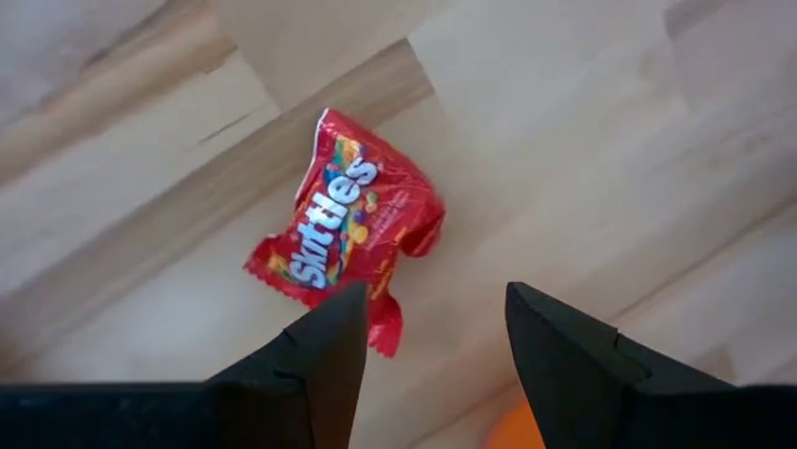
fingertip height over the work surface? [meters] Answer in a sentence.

The tips are 0.061 m up.

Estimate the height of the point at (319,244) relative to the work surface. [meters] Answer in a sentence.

Its height is 0.022 m.

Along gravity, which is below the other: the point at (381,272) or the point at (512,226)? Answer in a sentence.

It's the point at (512,226).

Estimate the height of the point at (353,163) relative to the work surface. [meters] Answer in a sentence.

Its height is 0.017 m.

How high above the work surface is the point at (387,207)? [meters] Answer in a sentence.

It's 0.024 m up.

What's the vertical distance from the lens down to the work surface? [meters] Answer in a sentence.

It's 0.156 m up.

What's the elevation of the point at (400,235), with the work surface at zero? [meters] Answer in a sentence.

It's 0.029 m up.

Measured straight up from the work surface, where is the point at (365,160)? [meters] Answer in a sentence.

It's 0.017 m up.

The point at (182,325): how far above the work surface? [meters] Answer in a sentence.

It's 0.000 m up.

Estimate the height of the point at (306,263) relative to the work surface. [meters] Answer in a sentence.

It's 0.016 m up.

